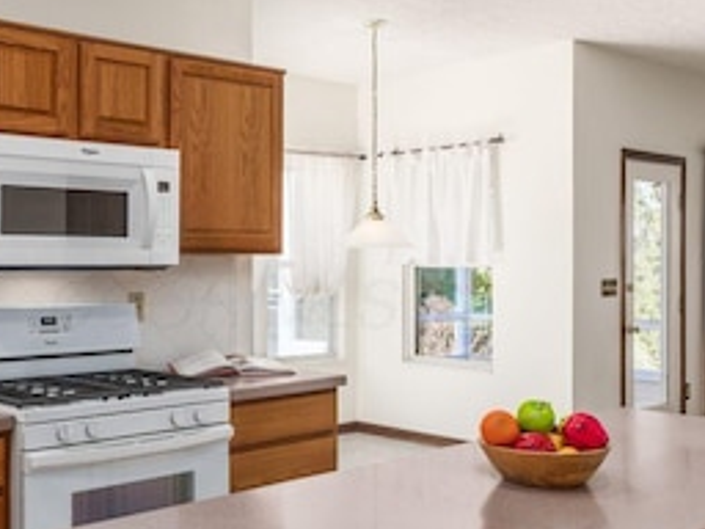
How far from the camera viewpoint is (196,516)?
60.7 inches

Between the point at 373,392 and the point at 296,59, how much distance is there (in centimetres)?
264

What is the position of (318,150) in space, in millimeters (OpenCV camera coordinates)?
(-286, -859, 6991)

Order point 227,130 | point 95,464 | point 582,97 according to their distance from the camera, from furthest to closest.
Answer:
point 582,97 > point 227,130 > point 95,464

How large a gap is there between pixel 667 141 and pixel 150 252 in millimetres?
4865

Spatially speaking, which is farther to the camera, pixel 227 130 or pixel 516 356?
pixel 516 356

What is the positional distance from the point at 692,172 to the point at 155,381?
17.5 feet

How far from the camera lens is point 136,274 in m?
3.63

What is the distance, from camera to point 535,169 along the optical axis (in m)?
6.28

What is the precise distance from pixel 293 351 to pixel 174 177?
3691 millimetres

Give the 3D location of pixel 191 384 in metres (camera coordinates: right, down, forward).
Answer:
(-0.58, 0.43, 3.17)

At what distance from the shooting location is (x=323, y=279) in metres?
6.93

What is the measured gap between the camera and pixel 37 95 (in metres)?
2.98

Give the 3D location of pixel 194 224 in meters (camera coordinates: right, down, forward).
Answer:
(-0.63, -0.15, 3.53)

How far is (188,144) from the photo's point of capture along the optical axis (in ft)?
11.5

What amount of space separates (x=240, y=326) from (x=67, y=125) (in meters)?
1.33

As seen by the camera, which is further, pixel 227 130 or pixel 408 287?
pixel 408 287

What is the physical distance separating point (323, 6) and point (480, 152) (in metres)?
1.83

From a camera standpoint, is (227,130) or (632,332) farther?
(632,332)

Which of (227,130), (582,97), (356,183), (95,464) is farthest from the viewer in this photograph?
(356,183)

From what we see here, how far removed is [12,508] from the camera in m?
2.57

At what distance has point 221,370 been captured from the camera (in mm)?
3541

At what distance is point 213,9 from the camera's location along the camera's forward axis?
158 inches
